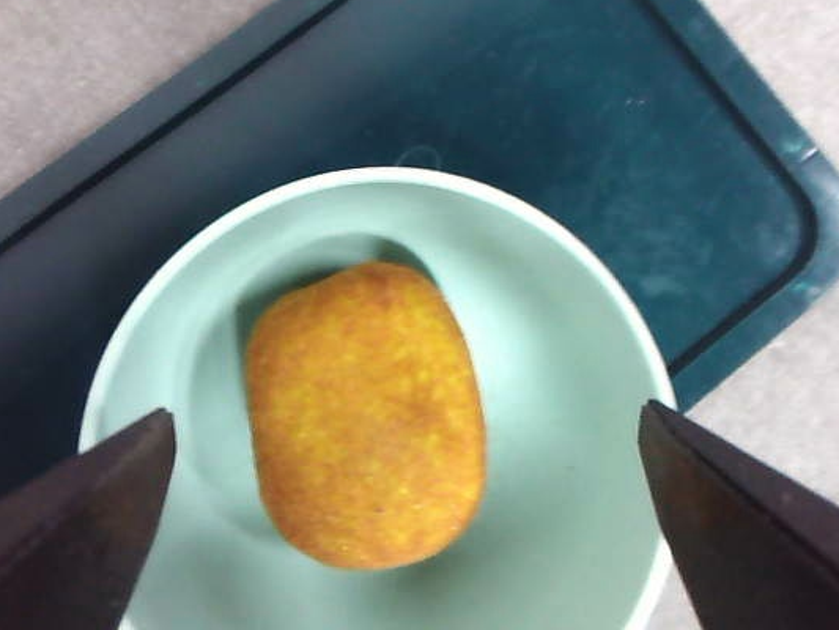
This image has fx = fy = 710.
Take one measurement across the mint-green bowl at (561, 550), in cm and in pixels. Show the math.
True span ≈ 12.2 cm
Edges: (88, 398), (672, 398)
Apparent span = 672 - 88 = 584 px
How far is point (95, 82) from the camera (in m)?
0.209
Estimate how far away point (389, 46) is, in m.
0.211
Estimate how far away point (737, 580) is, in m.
0.093
